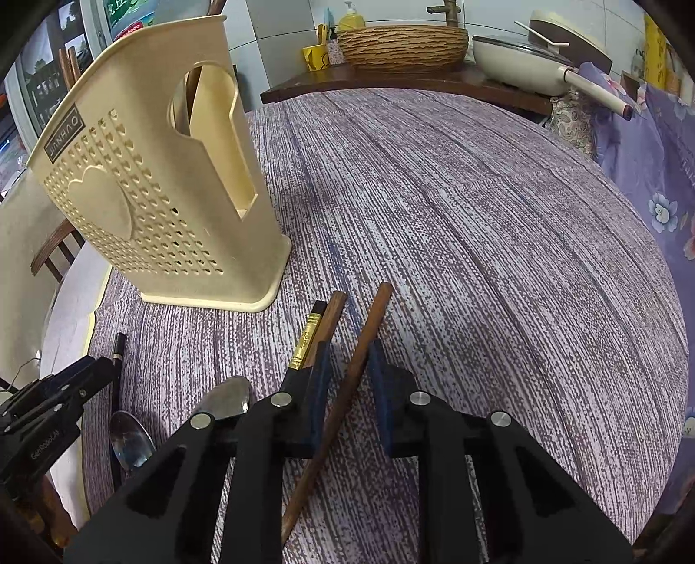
is point [475, 359] further away than 64 mm from cam
1: Yes
2: No

1

I'd like the distance from the camera to point [355, 458].
1: 211 mm
2: 99 mm

2

What's the depth of point [375, 211] in this frame?
1: 380 mm
2: 97 mm
3: 192 mm
4: 49 mm

3

i need the depth for point [475, 266]
1: 83 mm
2: 151 mm
3: 276 mm

2

Point [354, 448] closer than 45 mm to the lens?
1: Yes
2: No

2

I'd like to know the distance between point [355, 458] and point [490, 245].
1: 149 mm
2: 316 mm

1

How far off is point [438, 465] from whoever took this picture?
1: 51 mm
2: 104 mm

1

Can you tell how far point [490, 245] is from the camera?
1: 106 mm
2: 238 mm
3: 159 mm

3

